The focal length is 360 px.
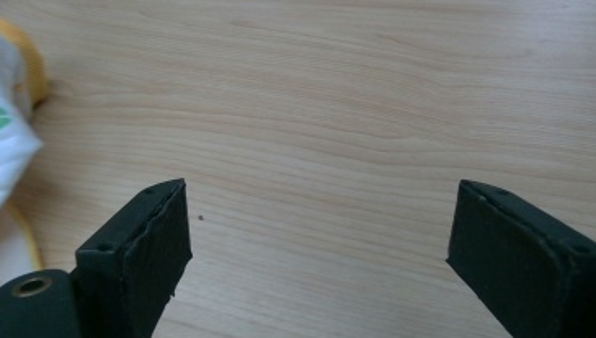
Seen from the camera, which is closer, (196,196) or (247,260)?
(247,260)

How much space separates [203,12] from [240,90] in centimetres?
11.6

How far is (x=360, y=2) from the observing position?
0.28 metres

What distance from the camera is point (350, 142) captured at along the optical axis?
0.624 ft

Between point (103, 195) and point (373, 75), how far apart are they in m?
0.17

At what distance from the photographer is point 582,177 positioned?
0.16 m

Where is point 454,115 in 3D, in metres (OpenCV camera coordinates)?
(0.086, -0.029, 0.197)

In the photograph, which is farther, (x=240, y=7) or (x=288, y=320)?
(x=240, y=7)

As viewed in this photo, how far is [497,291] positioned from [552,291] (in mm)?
15

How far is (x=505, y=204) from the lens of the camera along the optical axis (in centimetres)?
7.8

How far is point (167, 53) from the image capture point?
0.862ft

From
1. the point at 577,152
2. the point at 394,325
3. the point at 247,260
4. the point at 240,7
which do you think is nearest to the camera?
the point at 394,325

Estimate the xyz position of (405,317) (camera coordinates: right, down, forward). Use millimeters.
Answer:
(40, 56, 132)

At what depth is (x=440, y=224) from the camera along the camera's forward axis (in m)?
0.15

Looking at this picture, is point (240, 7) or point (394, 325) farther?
point (240, 7)

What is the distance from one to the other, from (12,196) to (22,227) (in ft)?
0.09

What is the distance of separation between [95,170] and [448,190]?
18.5cm

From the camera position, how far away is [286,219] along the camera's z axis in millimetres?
163

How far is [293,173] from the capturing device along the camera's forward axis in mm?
180

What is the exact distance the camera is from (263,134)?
200mm

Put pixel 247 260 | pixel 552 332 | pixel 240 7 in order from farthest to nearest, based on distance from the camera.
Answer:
pixel 240 7
pixel 247 260
pixel 552 332

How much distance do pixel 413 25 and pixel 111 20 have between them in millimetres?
250

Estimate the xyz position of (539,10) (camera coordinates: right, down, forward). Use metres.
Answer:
(0.170, -0.111, 0.254)
